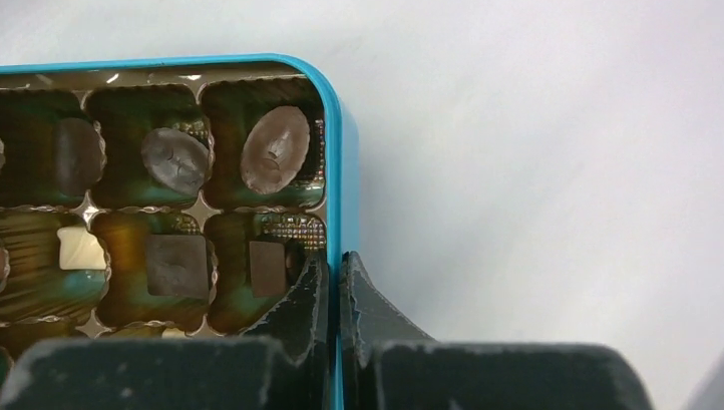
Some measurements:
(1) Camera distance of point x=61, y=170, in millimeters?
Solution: 171 millimeters
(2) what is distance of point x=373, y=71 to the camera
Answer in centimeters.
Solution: 26.6 centimeters
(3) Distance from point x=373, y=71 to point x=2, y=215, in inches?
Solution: 7.9 inches
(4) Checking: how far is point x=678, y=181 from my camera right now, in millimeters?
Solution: 313 millimeters
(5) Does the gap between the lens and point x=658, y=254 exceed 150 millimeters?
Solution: yes
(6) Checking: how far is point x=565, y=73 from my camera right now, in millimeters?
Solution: 297 millimeters
